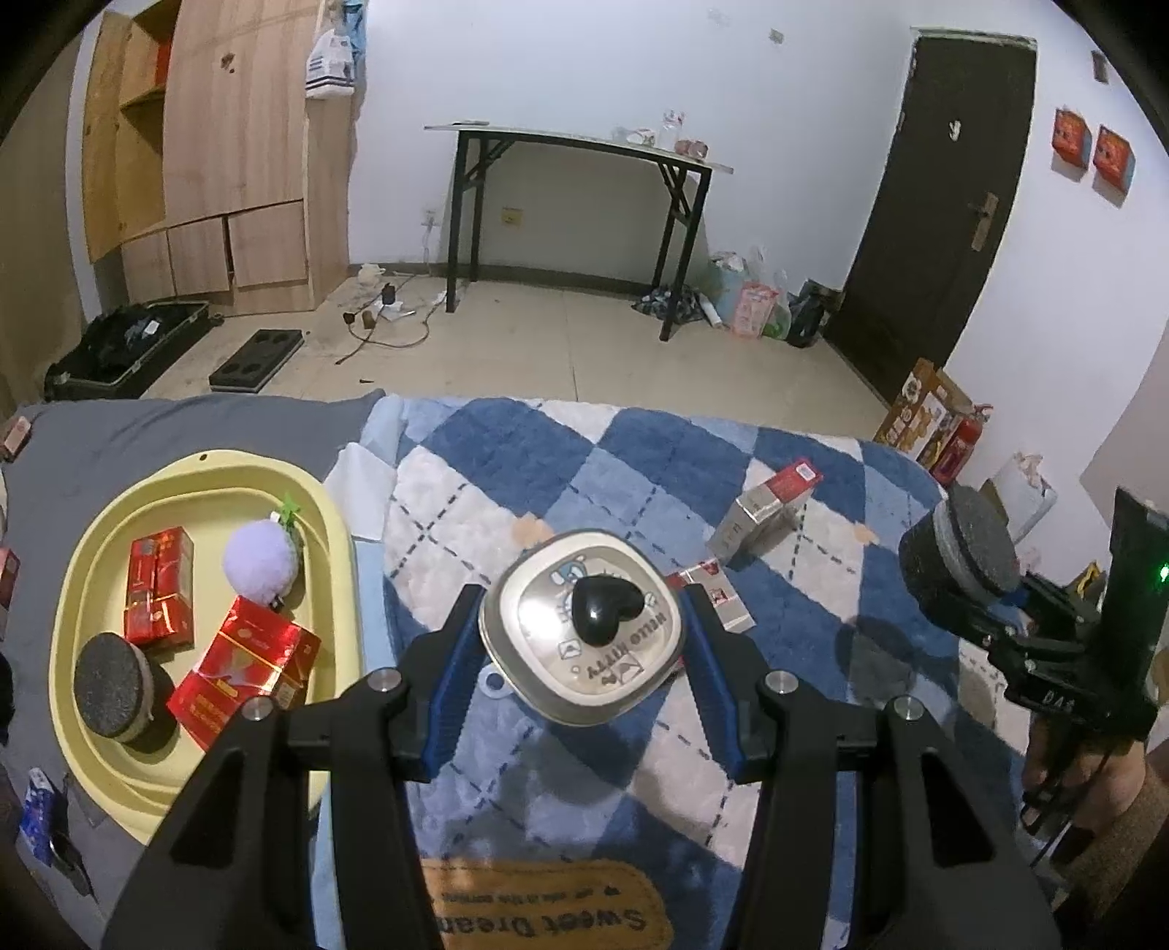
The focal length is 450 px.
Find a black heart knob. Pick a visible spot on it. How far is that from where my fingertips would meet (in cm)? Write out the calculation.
Where the fingertips would meet: at (575, 597), depth ≈ 13.1 cm
Black heart knob: at (585, 629), depth ≈ 9.1 cm
Forward = object depth − fingertip depth = 9.1 − 13.1 = -4.0 cm
Right of the fingertips ≈ 0.2 cm
Down from the fingertips ≈ -0.3 cm
Straight-line distance = √(forward² + right² + down²) = √((-4.0)² + 0.2² + (-0.3)²) = 4.0 cm
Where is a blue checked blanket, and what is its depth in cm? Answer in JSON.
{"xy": [512, 468], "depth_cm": 34.2}
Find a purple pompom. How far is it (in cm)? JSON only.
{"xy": [261, 565], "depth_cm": 22.5}
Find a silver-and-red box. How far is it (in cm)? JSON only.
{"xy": [768, 505], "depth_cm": 28.2}
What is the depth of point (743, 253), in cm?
185.0
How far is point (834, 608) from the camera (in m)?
0.300
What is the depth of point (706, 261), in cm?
188.9
